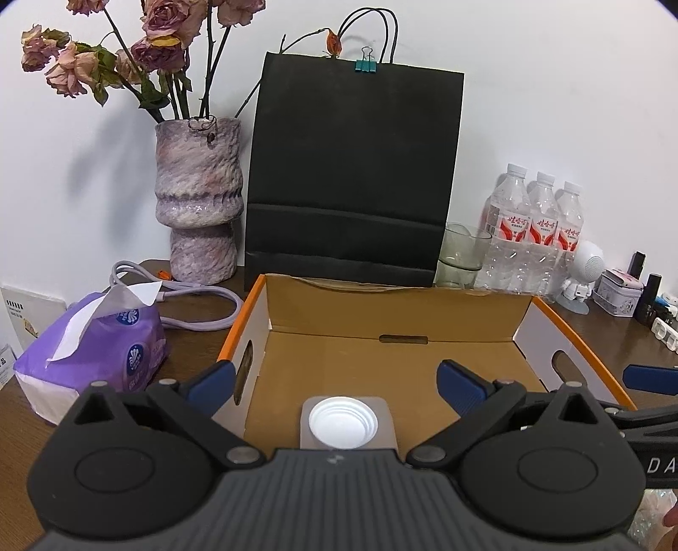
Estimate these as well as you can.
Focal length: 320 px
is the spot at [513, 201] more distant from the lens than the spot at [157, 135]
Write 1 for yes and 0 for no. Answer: 1
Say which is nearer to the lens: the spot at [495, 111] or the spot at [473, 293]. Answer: The spot at [473, 293].
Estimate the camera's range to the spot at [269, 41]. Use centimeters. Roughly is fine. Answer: 38 centimeters.
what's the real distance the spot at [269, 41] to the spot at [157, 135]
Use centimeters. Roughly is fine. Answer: 23 centimeters.
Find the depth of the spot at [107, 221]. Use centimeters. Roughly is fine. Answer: 51 centimeters.
